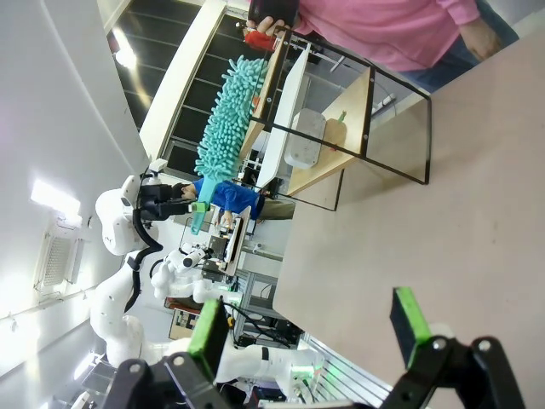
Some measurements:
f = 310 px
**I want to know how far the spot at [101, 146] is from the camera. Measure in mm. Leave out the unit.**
3187

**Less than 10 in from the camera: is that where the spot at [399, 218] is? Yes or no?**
no

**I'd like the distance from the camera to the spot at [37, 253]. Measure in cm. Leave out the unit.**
234.1

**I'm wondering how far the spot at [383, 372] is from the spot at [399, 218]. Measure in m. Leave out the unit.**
0.306

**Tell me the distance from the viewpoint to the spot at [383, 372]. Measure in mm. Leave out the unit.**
491

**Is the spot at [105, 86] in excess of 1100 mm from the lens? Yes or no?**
yes

